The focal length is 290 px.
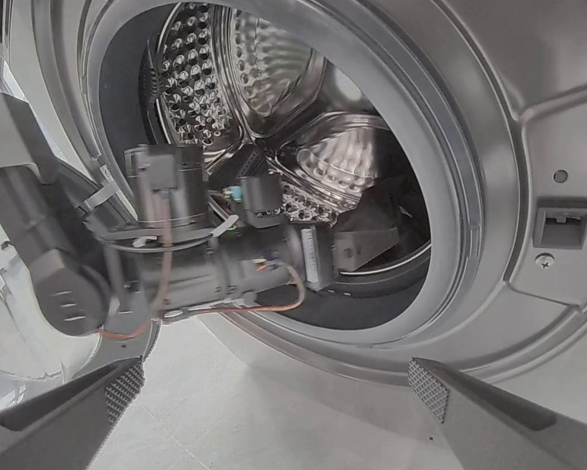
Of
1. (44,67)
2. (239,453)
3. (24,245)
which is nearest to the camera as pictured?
(24,245)

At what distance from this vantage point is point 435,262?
0.137 meters

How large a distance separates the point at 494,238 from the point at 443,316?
0.224 ft

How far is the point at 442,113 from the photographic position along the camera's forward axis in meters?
0.088

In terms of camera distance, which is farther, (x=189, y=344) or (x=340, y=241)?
(x=189, y=344)

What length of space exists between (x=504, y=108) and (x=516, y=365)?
0.537ft

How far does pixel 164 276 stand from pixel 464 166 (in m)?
0.204

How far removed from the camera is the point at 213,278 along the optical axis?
0.746ft

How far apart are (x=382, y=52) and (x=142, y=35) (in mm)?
178

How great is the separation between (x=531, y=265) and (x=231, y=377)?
0.666 metres

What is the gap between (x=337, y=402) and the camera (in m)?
0.440

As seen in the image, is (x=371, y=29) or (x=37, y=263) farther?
(x=37, y=263)

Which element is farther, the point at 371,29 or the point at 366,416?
the point at 366,416

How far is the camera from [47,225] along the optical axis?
16.0cm

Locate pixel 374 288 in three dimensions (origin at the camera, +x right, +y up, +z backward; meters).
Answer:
(0.077, -0.051, -0.274)

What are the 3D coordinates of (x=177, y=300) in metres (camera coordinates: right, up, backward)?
(-0.091, -0.053, -0.217)

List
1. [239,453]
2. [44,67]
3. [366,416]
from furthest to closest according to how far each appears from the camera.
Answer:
[239,453] → [366,416] → [44,67]

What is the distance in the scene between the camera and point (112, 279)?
0.618ft

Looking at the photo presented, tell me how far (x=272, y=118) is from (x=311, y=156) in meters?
0.099

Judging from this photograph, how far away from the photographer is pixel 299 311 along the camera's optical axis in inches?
12.05

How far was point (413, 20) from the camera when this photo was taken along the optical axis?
73mm

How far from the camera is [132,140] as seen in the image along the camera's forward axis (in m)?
0.259

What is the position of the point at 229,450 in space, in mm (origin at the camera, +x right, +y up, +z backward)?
(-120, -435, -498)
